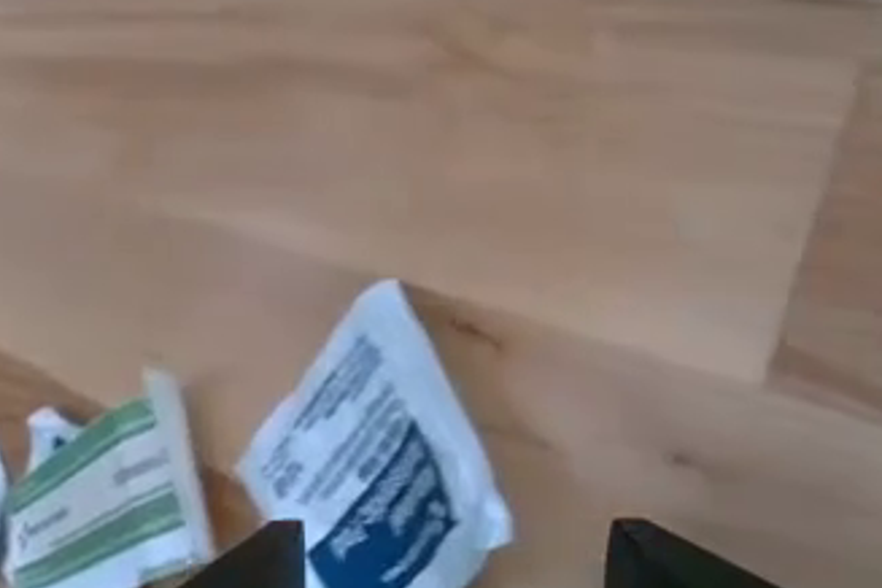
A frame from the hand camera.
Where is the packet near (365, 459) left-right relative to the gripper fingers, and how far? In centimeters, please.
Left by 1.4 cm
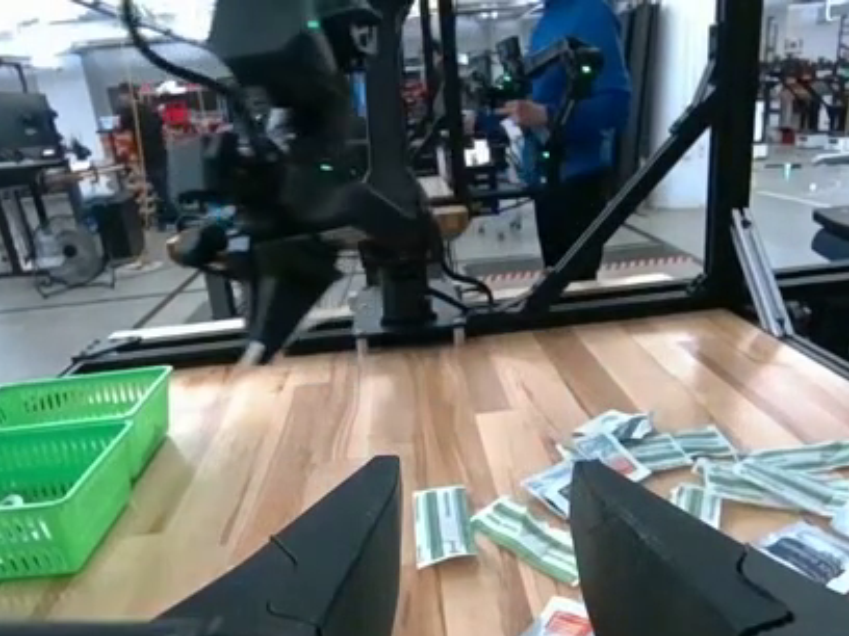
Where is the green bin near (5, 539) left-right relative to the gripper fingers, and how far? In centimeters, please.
Left by 26.6 cm
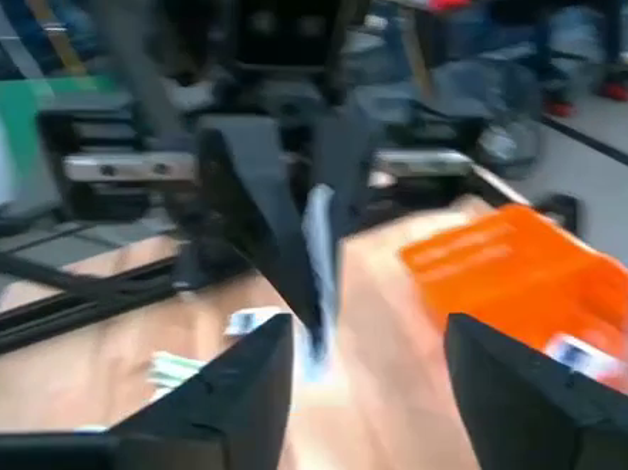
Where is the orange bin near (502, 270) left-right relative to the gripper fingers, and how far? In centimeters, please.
Right by 17.8 cm
